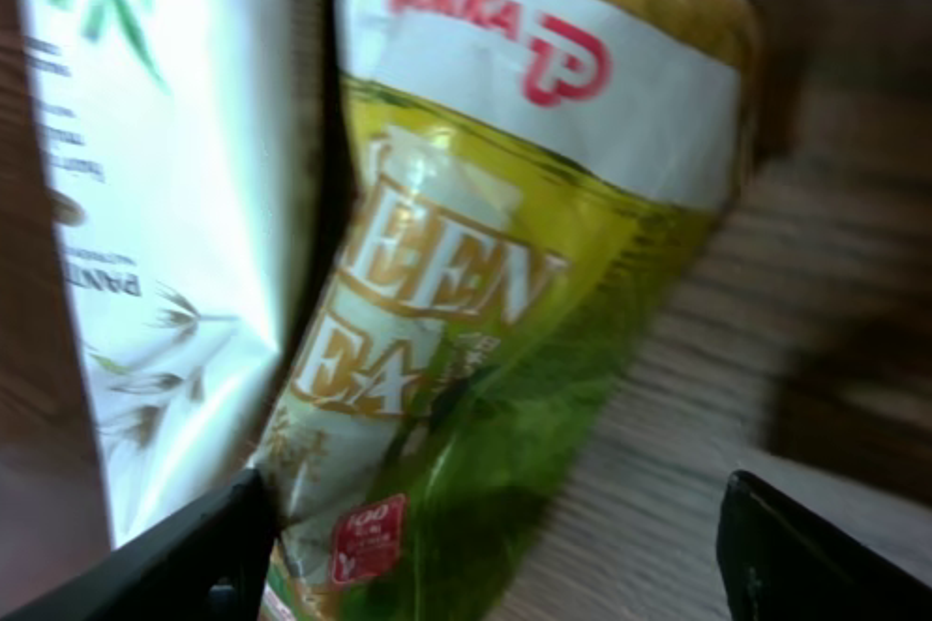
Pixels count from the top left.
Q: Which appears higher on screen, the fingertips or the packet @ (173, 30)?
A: The packet @ (173, 30) is higher in the photo.
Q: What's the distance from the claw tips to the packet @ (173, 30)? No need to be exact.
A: 10 centimeters in a straight line.
